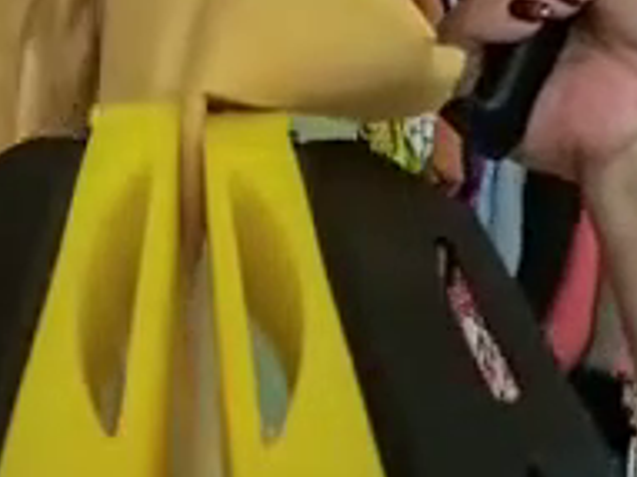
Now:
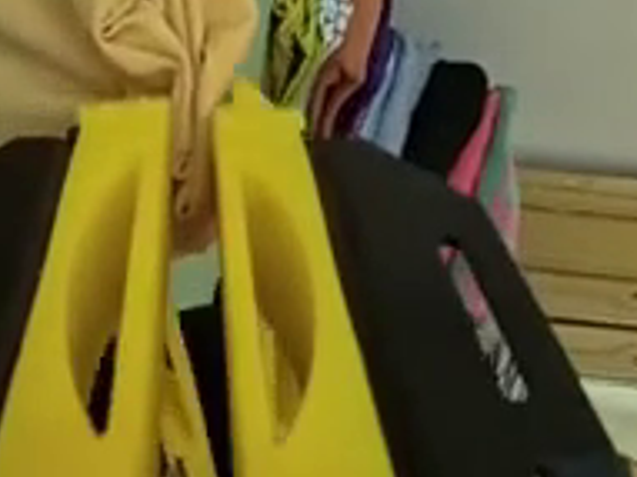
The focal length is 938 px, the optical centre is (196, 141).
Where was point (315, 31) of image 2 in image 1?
[406, 146]
